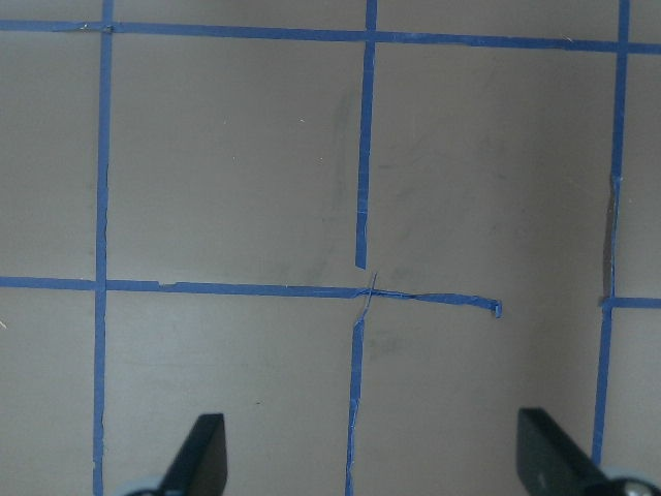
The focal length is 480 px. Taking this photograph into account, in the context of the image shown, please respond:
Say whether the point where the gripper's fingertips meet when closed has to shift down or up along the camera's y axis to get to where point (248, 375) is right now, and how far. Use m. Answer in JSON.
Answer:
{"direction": "down", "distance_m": 0.062}

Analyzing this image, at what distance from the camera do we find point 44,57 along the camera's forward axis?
1.442 feet

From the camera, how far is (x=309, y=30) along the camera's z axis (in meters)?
0.439

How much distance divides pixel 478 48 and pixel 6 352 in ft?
1.730

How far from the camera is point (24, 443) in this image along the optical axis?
0.458 meters

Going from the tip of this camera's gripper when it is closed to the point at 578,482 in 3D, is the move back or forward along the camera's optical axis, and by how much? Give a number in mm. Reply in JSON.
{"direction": "back", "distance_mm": 51}

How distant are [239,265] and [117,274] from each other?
11.5 centimetres

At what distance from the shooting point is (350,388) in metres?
0.458

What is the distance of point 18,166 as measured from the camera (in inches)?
17.50

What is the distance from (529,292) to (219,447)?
1.263ft

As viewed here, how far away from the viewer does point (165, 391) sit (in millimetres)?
457

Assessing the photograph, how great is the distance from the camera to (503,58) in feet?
1.450

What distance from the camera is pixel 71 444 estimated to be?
1.503 feet

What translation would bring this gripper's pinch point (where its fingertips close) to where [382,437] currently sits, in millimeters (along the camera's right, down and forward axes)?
(37, 122, 300)

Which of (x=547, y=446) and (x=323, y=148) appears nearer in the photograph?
(x=547, y=446)

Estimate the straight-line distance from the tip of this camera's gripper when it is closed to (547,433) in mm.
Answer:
57

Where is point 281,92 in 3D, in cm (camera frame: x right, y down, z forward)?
(-4.7, -14.5, 44.3)

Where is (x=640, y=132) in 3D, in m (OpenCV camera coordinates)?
(0.289, -0.110, 0.446)

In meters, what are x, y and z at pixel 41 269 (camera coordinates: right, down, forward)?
(-0.273, 0.018, 0.450)

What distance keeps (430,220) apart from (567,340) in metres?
0.175

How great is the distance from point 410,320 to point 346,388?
0.089m

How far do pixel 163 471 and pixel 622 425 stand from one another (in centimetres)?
44.5

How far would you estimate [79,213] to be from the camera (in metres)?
0.447
